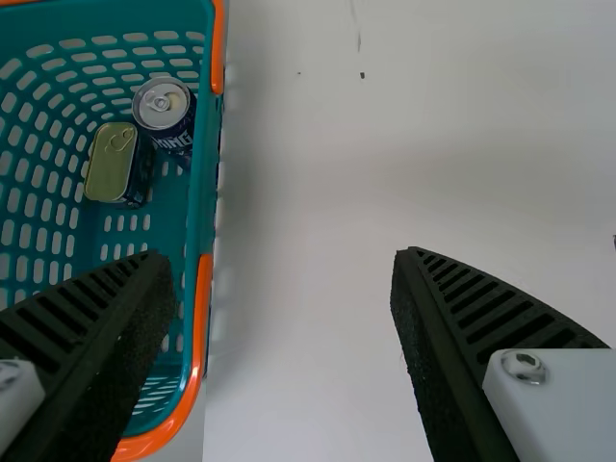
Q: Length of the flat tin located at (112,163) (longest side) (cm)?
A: 10.1 centimeters.
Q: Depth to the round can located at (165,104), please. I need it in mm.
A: 335 millimeters.
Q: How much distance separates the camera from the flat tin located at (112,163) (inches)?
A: 17.5 inches.
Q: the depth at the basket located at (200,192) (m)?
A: 0.255 meters.
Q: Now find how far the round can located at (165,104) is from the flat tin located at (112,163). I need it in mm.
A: 156 millimeters.
